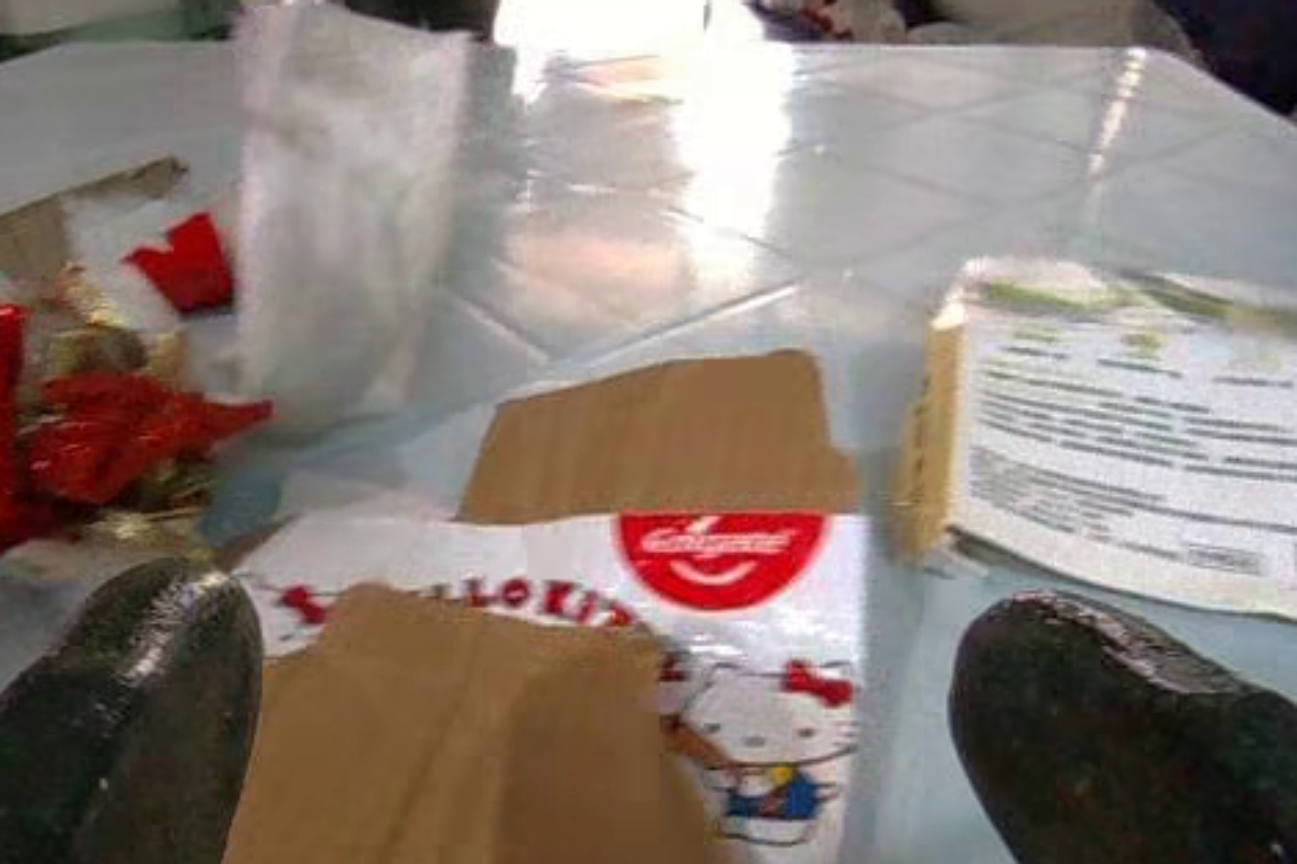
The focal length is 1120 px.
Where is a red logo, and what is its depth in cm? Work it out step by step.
Pixel: (702, 561)
Opposite edges: (633, 563), (807, 563)
Apparent size = 807 - 633 = 174 px
Actual size ≈ 2.8 cm
Depth = focal length * actual size / apparent size = 1120 * 2.8 / 174 = 18.0 cm
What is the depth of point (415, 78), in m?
0.248
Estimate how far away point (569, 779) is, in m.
0.148
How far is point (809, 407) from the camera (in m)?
0.189
